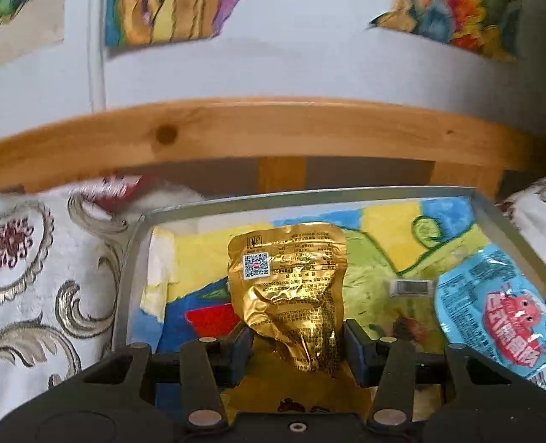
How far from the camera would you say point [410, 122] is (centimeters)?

It's roughly 28.7 centimeters from the lens.

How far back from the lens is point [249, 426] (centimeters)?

Around 5.4 centimeters.

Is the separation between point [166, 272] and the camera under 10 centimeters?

No

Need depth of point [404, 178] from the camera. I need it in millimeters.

Approximately 318 millimeters.

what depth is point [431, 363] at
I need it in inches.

Looks like 3.3 inches.

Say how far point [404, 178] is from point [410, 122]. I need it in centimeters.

~6.2 centimeters

